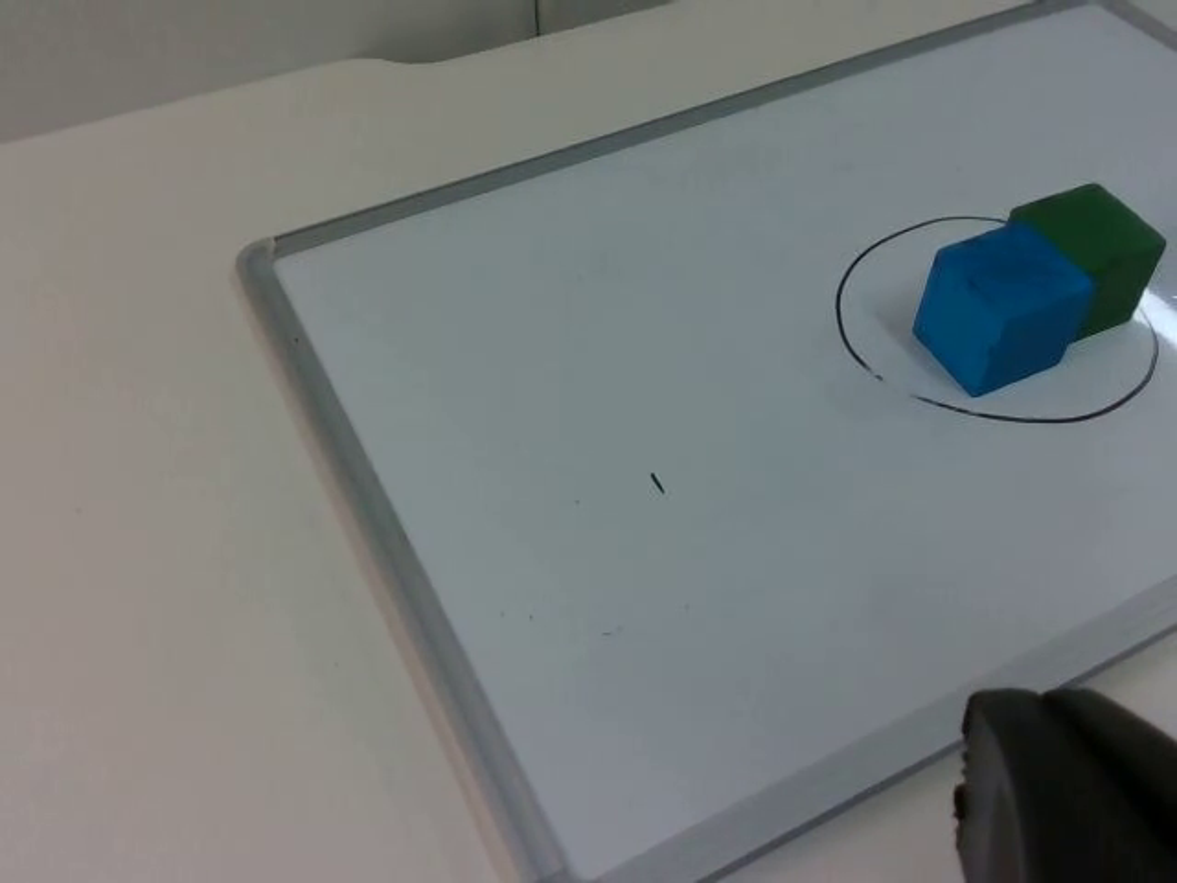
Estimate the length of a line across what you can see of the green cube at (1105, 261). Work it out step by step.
Real size ~ 6.4 cm
Edge pixels: (1065, 192), (1134, 310)
Apparent size = sqrt((1134 - 1065)**2 + (310 - 192)**2) = 137 px
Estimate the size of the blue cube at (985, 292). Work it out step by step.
Real size ~ 7.7 cm
Edge pixels: (942, 249), (1056, 363)
Apparent size = sqrt((1056 - 942)**2 + (363 - 249)**2) = 161 px
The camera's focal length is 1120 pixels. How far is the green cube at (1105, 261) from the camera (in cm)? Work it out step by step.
Distance = focal length * real size / apparent size = 1120 * 6.4 / 137 = 52.3 cm
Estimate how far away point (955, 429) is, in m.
0.50
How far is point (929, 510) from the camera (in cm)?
47.4
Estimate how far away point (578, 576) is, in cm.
45.7
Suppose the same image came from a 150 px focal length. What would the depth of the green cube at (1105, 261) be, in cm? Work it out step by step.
Distance = focal length * real size / apparent size = 150 * 6.4 / 137 = 7.0 cm
